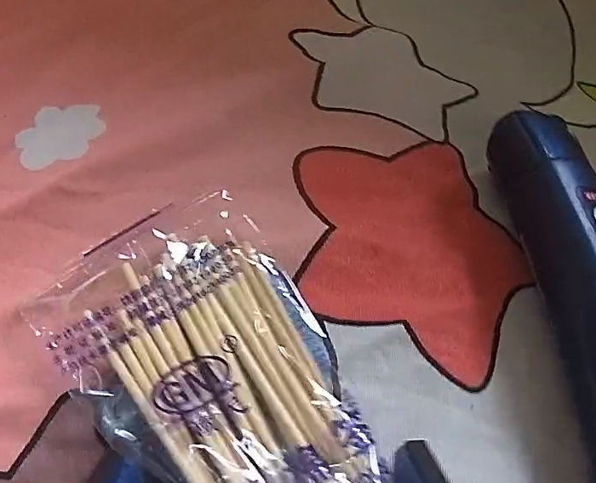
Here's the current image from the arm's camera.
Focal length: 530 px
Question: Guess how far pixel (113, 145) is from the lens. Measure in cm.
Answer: Roughly 15.1cm

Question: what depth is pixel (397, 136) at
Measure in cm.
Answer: Roughly 17.0cm

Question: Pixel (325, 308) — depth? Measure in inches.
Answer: Roughly 5.4in

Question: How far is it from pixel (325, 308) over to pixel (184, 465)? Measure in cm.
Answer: Roughly 5.9cm

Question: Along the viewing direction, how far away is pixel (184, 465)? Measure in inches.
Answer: Roughly 3.7in

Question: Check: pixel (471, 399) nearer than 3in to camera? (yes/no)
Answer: No

